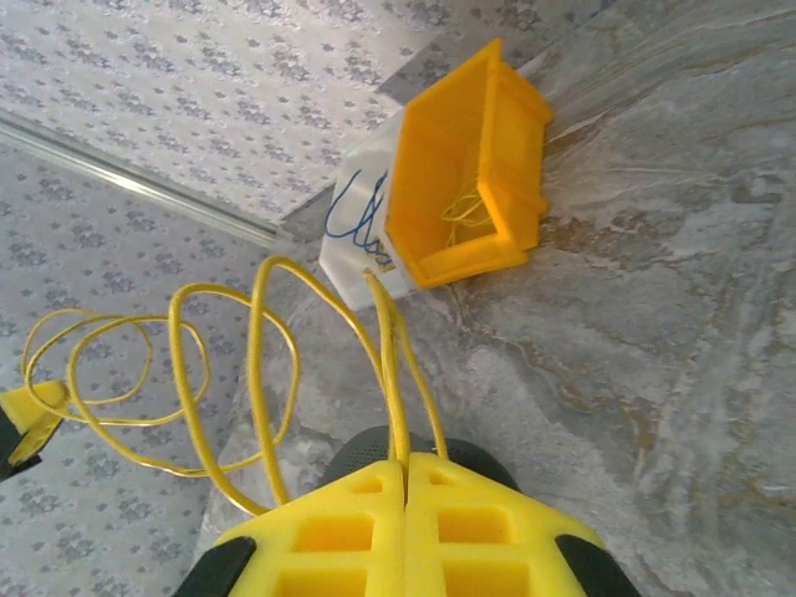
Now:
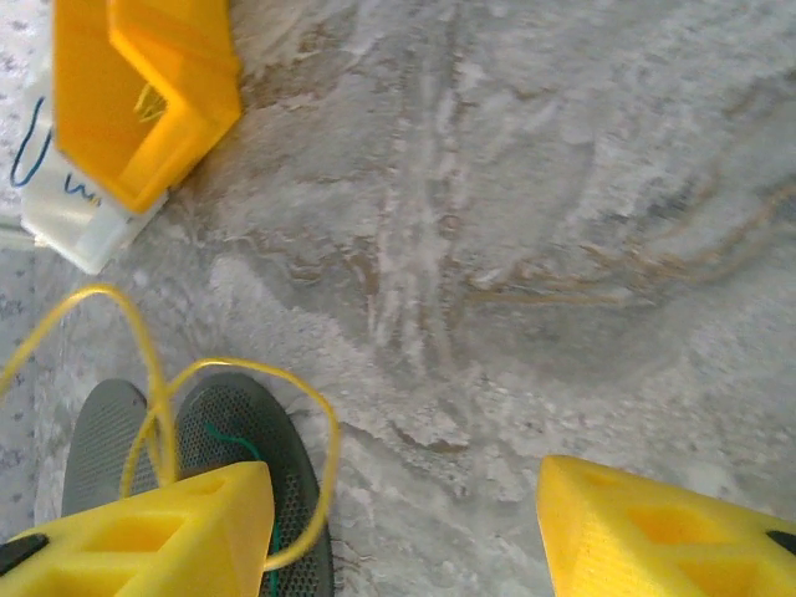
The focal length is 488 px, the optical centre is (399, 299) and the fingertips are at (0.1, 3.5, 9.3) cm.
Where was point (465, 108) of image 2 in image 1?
[781, 347]
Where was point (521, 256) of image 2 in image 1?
out of view
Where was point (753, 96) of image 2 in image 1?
out of view
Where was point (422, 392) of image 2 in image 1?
[679, 547]
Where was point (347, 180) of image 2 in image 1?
[640, 349]
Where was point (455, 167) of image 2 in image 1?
[759, 388]
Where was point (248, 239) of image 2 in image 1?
[519, 347]
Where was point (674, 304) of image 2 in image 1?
out of view
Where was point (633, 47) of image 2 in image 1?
out of view
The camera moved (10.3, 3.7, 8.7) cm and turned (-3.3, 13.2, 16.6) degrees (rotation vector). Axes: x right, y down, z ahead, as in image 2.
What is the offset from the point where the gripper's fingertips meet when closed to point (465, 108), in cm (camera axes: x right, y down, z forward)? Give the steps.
In image 1: (781, 347)
Lens distortion: small
Without the rotation = (781, 347) rotated by (3.3, -13.2, -16.6) degrees = (621, 233)
Disparity in x = 621 - 465 = 156 px
Pixels from centre = 621 - 399 = 222 px
Depth = (focal length × move right - pixels from centre × move ahead) / disparity = (488 × 10.3 - 222 × 8.7) / 156 = (5026.4 - 1931.4) / 156 = 3095 / 156 = 19.8 cm
Right of the camera = (x - centre x) × depth / focal length = (465 - 399) × 19.8 / 488 = 2.7 cm
Down from the camera = (y - centre y) × depth / focal length = (108 - 299) × 19.8 / 488 = -7.7 cm
From the fingertips = (right, down, depth) - fingertips = (2.7, -7.7, 19.8) - (0.1, 3.5, 9.3) = (2.6, -11.2, 10.5) cm
Between the fingers? no
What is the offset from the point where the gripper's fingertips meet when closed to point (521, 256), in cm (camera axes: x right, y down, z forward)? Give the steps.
In image 1: out of view, so can't triangulate
Estimated depth ≈ 16.9 cm
Right of the camera = (x - centre x) × depth / focal length = (521 - 399) × 16.9 / 488 = 4.2 cm
Down from the camera = (y - centre y) × depth / focal length = (256 - 299) × 16.9 / 488 = -1.5 cm
From the fingertips = (right, down, depth) - fingertips = (4.2, -1.5, 16.9) - (0.1, 3.5, 9.3) = (4.1, -5.0, 7.6) cm
Between the fingers? no
